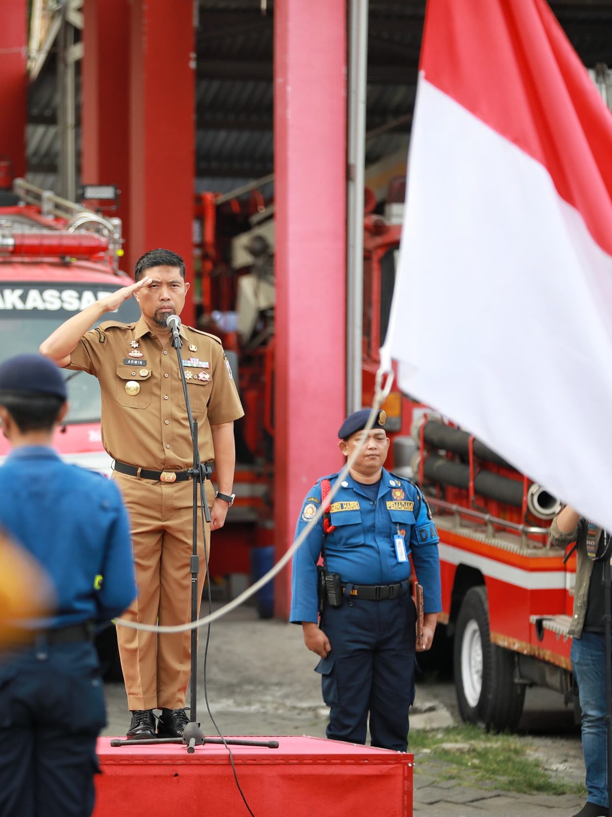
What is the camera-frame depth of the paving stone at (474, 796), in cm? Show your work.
Edges: (444, 794), (499, 794)
Real size across the view ~ 28.8 cm
Apparent size = 499 - 444 = 55 px
Focal length ~ 2930 px
Depth = focal length * real size / apparent size = 2930 * 28.8 / 55 = 1534.3 cm
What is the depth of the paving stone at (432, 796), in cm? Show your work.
Edges: (414, 794), (454, 794)
Real size across the view ~ 20.6 cm
Apparent size = 454 - 414 = 40 px
Depth = focal length * real size / apparent size = 2930 * 20.6 / 40 = 1509.0 cm
